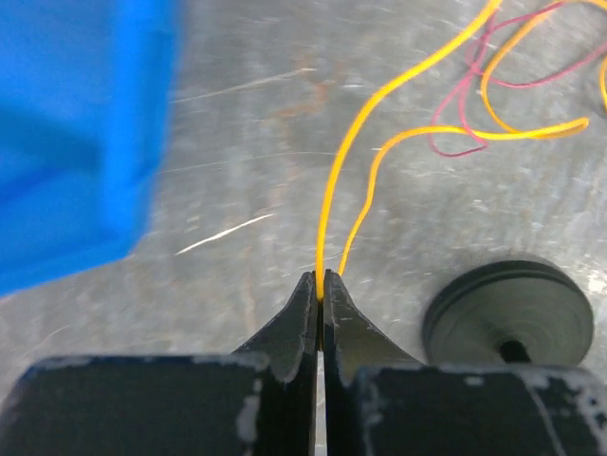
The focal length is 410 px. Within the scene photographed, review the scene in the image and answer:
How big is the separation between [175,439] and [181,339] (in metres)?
0.300

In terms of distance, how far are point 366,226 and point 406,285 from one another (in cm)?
5.3

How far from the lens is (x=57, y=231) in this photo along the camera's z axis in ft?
0.655

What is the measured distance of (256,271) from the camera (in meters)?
0.279

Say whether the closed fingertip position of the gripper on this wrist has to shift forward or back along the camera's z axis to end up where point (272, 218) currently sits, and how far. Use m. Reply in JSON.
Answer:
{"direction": "forward", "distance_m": 0.111}

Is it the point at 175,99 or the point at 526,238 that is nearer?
the point at 175,99

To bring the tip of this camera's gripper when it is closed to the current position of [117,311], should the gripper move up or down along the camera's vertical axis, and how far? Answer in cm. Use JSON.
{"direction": "down", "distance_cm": 4.1}

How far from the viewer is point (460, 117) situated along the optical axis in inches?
8.77

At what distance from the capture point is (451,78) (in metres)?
0.214

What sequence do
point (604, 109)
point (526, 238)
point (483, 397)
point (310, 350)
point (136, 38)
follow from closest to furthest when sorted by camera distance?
point (483, 397)
point (310, 350)
point (136, 38)
point (604, 109)
point (526, 238)

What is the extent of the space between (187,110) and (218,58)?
0.113 ft

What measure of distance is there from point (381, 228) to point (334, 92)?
0.289 feet

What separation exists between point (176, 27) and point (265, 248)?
136 millimetres

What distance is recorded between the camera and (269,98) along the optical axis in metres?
0.227

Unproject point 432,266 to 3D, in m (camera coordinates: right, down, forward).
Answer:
(0.085, 0.025, 0.266)

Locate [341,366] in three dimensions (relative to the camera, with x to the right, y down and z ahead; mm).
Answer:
(7, 24, 70)

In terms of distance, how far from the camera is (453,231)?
254 mm

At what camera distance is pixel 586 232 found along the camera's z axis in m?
0.247

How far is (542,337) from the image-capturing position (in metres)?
0.263

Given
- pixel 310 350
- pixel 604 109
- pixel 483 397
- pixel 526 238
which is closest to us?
pixel 483 397

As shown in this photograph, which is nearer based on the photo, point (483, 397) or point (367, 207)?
point (483, 397)

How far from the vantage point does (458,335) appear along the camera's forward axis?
0.268 m

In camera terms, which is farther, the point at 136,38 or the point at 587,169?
the point at 587,169

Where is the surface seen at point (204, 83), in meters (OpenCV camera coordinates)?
(-0.054, -0.079, 0.226)

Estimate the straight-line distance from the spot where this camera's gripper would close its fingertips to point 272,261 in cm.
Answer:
12.8

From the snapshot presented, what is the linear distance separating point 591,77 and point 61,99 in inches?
11.43

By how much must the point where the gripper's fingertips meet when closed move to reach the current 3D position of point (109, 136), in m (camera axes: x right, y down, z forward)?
(-0.092, -0.060, 0.037)
